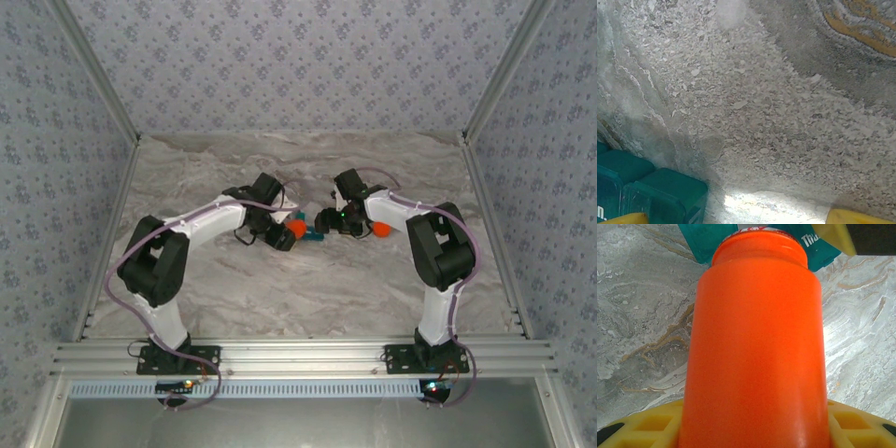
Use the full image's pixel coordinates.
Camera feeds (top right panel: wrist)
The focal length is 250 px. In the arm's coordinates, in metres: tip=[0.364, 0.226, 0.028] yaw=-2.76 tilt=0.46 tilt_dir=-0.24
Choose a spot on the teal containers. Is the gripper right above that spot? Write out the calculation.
Teal containers: at (615, 192)
Where the gripper would land: (749, 207)
Error right in the picture ≈ -0.048 m
Error up in the picture ≈ 0.010 m
Picture right, in the arm's axes = (cos(yaw), sin(yaw)) = (cos(-2.76), sin(-2.76)) = (-0.928, -0.372)
Picture up, in the arm's axes = (-sin(yaw), cos(yaw)) = (0.372, -0.928)
Move = error right × picture right + error up × picture up = -0.048 × (-0.928, -0.372) + 0.010 × (0.372, -0.928) = (0.048, 0.009) m
Target = tip + move = (0.364, 0.226) + (0.048, 0.009) = (0.412, 0.235) m
Distance to move = √(0.048² + 0.009²) = 0.049 m
Lined up (within 0.02 m)? 0.049 ≥ 0.02, so no
